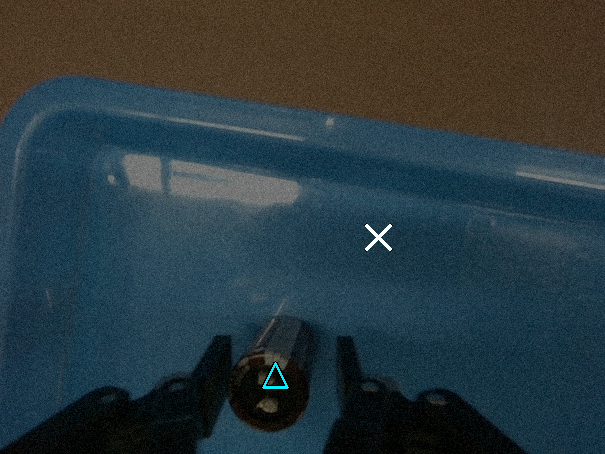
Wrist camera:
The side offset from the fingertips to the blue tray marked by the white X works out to 1.8 inches to the right.
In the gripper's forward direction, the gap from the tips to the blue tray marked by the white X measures 0.6 inches.
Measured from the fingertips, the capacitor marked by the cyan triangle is 1.5 inches away.
